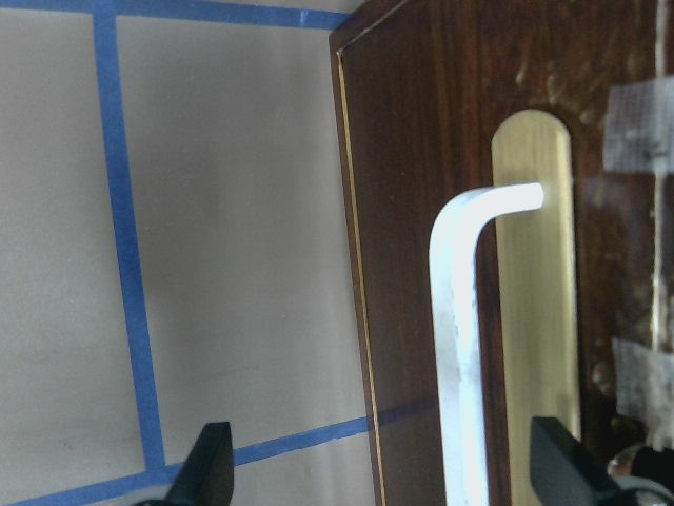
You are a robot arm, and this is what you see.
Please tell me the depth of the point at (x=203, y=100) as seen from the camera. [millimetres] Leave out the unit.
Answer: 253
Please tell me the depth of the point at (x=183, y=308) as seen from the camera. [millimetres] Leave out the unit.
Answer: 257
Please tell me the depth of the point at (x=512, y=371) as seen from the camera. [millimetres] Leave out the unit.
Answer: 158
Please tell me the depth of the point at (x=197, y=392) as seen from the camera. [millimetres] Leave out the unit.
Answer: 264
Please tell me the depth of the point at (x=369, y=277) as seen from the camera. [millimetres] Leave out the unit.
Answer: 272
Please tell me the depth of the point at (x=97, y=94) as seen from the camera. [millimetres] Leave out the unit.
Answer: 234
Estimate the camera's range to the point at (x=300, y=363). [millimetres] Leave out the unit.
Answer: 285
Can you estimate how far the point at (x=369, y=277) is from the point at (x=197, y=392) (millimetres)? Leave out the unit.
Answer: 112
